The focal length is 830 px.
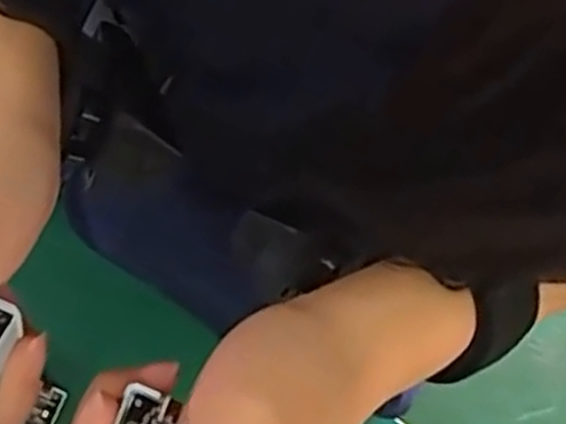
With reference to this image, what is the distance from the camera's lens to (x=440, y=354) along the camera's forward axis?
25.8 centimetres

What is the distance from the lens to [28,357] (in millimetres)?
219

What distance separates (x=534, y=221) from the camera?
0.20m

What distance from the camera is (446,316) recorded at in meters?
0.26

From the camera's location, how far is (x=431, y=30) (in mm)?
203

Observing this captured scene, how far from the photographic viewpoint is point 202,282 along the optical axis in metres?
0.36

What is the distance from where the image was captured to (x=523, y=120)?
0.20 m
